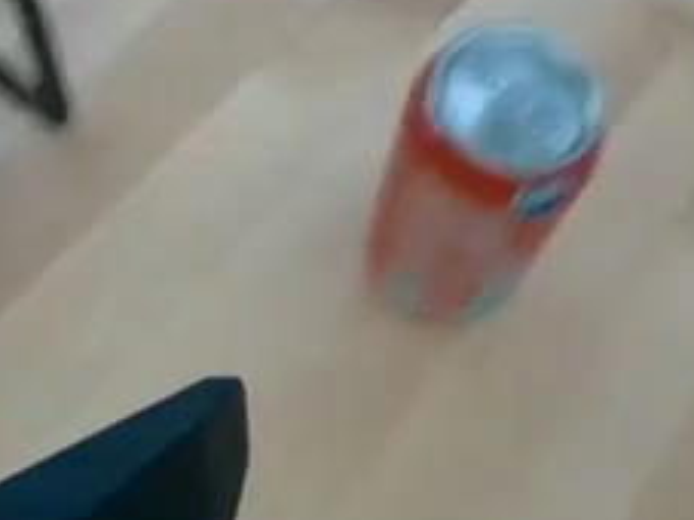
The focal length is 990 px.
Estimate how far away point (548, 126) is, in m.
0.30
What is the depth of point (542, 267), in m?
0.42
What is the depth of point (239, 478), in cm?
10.6
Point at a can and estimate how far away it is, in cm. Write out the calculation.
Pixel: (499, 139)
Endpoints: (401, 122), (556, 226)
Size in the image = sqrt((556 - 401)^2 + (226 - 122)^2) = 187 px
Actual size ≈ 6.0 cm
Distance from the camera = focal length * actual size / size in the image = 990 * 6.0 / 187 = 31.8 cm
